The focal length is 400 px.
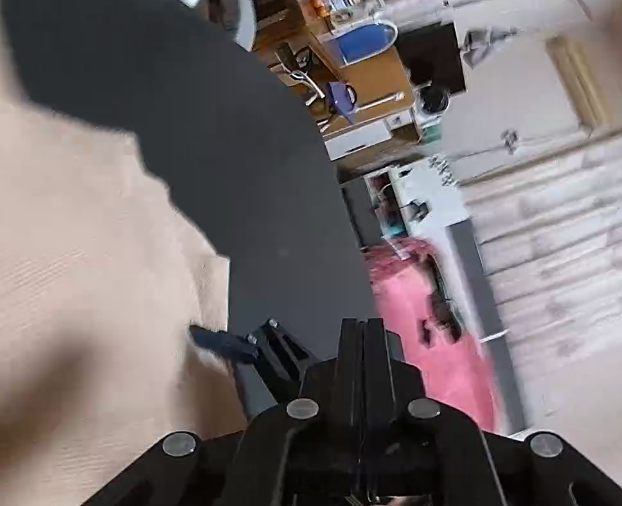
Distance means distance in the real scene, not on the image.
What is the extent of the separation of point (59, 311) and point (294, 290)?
1.073 feet

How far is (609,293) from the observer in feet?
8.237

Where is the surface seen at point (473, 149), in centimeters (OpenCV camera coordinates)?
(125.5, -79.8, 280.6)

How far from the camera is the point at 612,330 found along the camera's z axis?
2511mm

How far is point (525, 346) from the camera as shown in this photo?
2.772 metres

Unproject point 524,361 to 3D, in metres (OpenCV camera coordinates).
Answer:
(1.689, 0.915, 2.775)

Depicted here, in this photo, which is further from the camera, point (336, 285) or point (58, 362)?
point (336, 285)

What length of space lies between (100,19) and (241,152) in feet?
0.780

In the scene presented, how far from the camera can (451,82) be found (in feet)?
8.068

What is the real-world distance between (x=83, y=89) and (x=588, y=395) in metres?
3.689

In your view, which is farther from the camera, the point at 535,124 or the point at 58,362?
the point at 535,124

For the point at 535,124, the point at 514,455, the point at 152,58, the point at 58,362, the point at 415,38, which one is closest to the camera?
the point at 514,455

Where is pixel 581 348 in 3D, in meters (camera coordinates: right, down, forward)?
(2.163, 0.832, 2.614)

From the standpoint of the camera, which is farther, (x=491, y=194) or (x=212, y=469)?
(x=491, y=194)

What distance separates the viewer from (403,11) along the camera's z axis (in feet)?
4.930

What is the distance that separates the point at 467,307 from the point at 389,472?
118.07 inches

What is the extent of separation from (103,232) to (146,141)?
114mm

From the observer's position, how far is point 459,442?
69 millimetres

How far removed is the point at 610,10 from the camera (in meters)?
1.954

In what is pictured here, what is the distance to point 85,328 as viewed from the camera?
0.640ft

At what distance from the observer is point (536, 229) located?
8.853 feet

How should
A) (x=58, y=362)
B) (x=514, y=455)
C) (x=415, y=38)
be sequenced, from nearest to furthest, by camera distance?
1. (x=514, y=455)
2. (x=58, y=362)
3. (x=415, y=38)

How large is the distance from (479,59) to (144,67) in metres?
1.855
